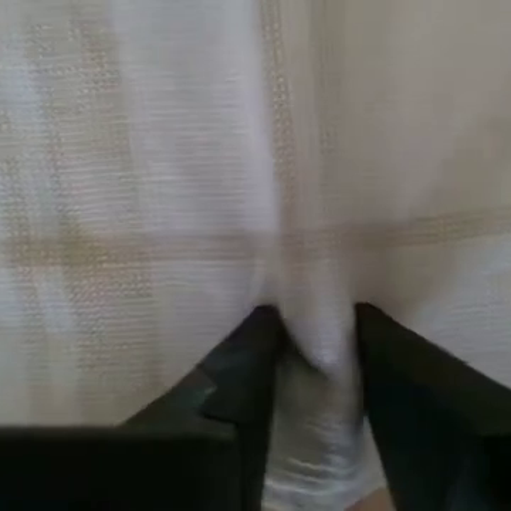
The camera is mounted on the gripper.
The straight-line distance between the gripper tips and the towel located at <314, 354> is 1.0 centimetres.
